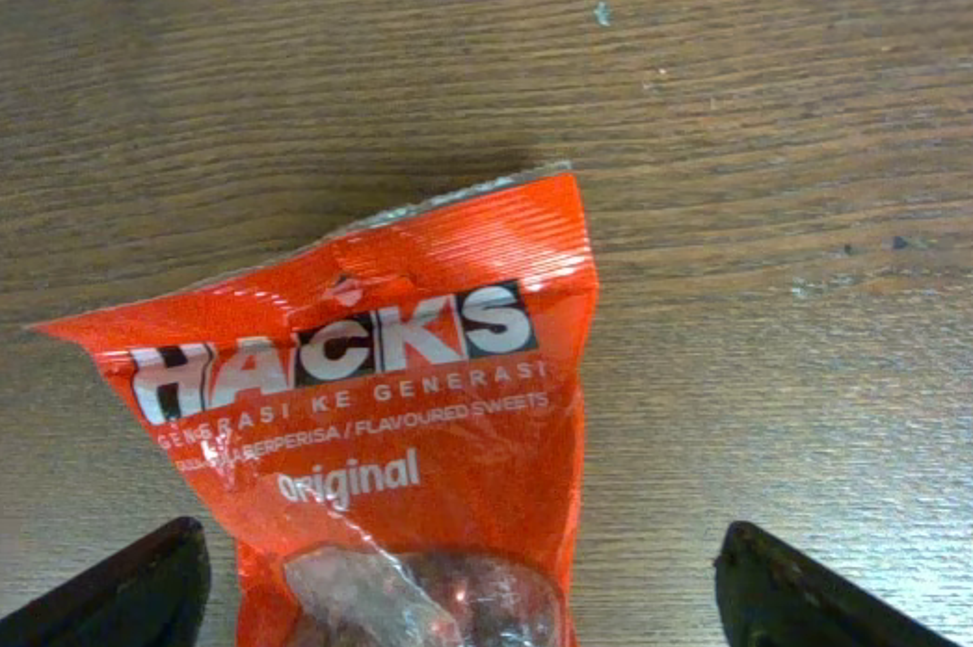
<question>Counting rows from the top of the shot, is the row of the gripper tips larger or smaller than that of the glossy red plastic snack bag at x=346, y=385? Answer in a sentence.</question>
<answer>The row number is larger for the gripper tips.</answer>
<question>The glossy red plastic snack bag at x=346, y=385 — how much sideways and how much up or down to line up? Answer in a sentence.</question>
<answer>The alignment correction needed for the glossy red plastic snack bag at x=346, y=385 in the gripper's frame is 0.9 inches to the left and 0.4 inches up.</answer>
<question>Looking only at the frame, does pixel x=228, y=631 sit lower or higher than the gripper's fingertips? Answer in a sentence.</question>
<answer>Pixel x=228, y=631 is lower in the frame.</answer>
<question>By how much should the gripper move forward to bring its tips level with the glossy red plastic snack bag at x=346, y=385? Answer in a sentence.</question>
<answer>Along the gripper's pointing direction, the glossy red plastic snack bag at x=346, y=385 lies ahead of the fingertips by 1.3 inches.</answer>
